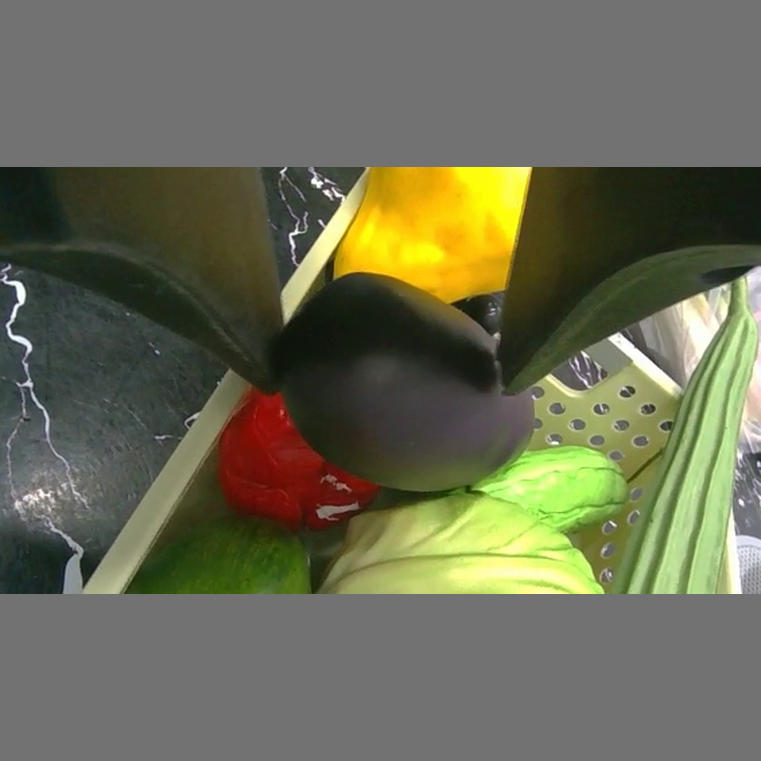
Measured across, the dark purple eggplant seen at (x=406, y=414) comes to 64mm.
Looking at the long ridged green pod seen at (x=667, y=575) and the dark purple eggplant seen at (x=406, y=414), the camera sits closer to the dark purple eggplant.
